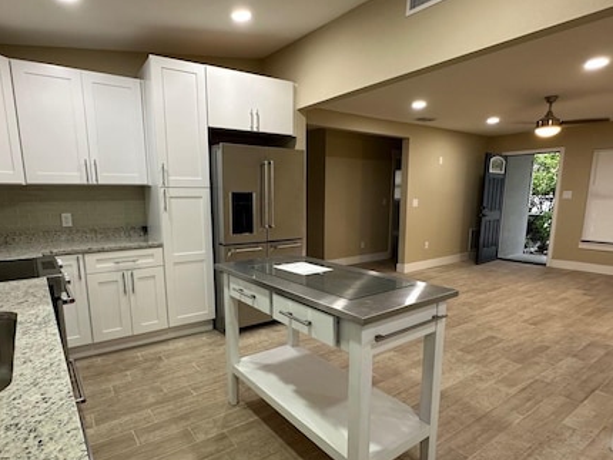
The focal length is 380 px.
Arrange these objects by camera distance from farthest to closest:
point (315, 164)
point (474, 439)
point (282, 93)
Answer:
point (315, 164) → point (282, 93) → point (474, 439)

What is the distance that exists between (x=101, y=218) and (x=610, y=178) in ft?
23.4

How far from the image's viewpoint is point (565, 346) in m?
3.25

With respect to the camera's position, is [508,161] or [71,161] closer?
[71,161]

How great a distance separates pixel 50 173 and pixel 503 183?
723 centimetres

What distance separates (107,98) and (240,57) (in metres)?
1.44

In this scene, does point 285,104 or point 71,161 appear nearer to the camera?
point 71,161

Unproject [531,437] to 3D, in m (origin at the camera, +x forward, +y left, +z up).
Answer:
(2.04, -1.23, -1.15)

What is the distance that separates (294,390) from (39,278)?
1368 millimetres

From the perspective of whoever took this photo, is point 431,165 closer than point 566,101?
No

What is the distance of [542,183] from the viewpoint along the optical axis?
8.78 metres

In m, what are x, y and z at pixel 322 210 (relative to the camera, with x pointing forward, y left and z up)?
(6.28, -0.25, 0.30)

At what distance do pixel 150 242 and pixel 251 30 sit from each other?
6.38 feet

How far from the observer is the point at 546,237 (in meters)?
8.42

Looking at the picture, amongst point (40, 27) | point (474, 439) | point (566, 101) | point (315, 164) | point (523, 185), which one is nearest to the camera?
point (474, 439)

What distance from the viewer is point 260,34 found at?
11.0 feet

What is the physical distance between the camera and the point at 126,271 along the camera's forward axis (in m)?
3.03

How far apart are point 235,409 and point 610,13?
2.75 m

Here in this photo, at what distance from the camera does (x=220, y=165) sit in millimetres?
3244

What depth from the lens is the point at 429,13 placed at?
2.41 meters

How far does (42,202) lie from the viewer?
3.17m

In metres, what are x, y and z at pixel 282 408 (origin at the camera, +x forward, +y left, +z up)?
(1.81, 0.12, -0.89)

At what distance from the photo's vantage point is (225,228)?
3.29m
